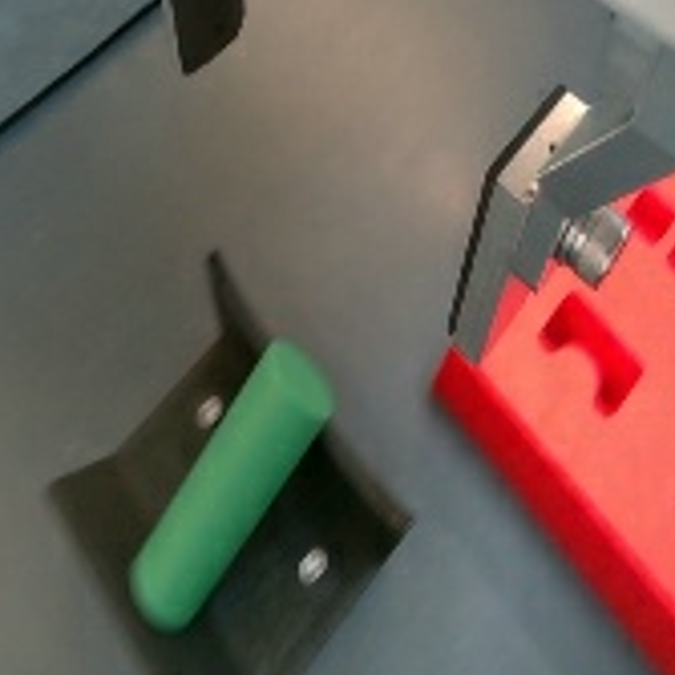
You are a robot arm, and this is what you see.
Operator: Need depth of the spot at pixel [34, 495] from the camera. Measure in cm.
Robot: about 31 centimetres
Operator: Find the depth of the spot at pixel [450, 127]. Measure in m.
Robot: about 0.39 metres
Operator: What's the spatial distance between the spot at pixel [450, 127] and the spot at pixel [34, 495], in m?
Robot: about 0.28 metres
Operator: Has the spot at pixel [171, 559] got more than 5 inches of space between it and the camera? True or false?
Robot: true
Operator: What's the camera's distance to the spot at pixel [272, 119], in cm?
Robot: about 38 centimetres
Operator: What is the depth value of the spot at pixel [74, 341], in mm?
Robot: about 334 millimetres
